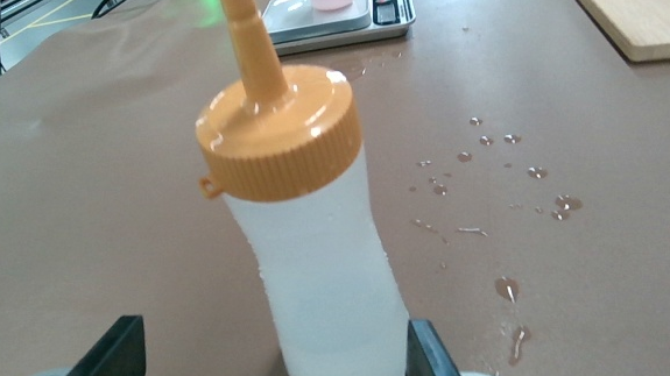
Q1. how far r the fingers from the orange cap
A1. 0.077m.

